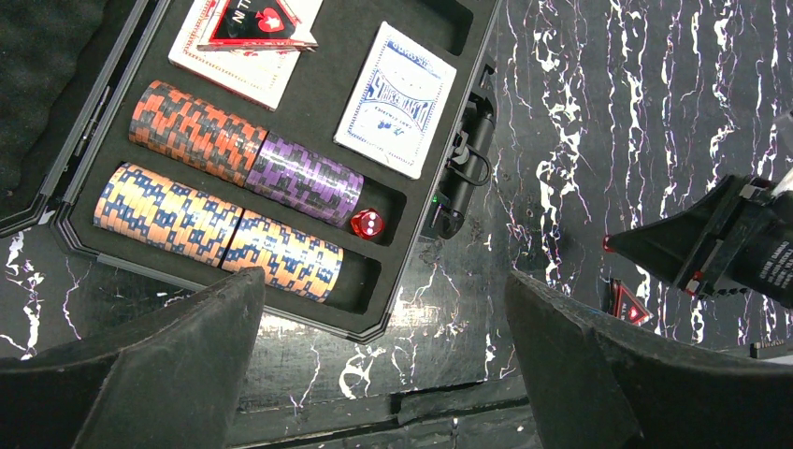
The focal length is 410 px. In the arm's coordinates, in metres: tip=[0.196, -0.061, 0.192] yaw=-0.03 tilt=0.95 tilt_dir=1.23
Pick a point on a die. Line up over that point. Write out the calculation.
Die: at (367, 224)
Where the gripper would land: (313, 258)
Error right in the image ≈ 0.043 m
Error up in the image ≈ 0.022 m
Image right, in the arm's axes = (cos(yaw), sin(yaw)) = (cos(-0.03), sin(-0.03)) = (1.000, -0.030)
Image up, in the arm's axes = (-sin(yaw), cos(yaw)) = (0.030, 1.000)
Move = error right × image right + error up × image up = 0.043 × (1.000, -0.030) + 0.022 × (0.030, 1.000) = (0.044, 0.021) m
Goal = tip + move = (0.196, -0.061) + (0.044, 0.021) = (0.240, -0.040) m
Distance to move = √(0.044² + 0.021²) = 0.049 m
Lined up already (within 0.02 m)? 0.049 ≥ 0.02, so no
